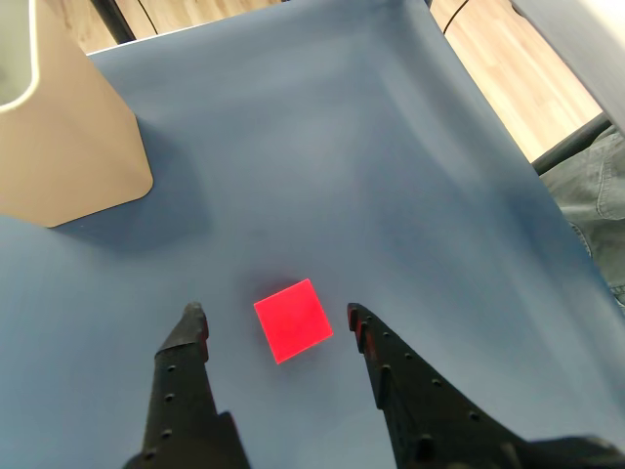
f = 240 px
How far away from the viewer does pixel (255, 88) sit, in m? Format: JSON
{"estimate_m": 0.222}
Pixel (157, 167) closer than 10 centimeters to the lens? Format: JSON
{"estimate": false}
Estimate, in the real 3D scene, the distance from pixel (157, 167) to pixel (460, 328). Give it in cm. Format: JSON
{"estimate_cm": 27.3}
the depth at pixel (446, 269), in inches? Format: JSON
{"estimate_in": 7.6}
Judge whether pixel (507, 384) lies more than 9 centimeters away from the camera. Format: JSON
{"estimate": true}
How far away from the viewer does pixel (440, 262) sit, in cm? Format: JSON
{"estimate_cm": 19.3}
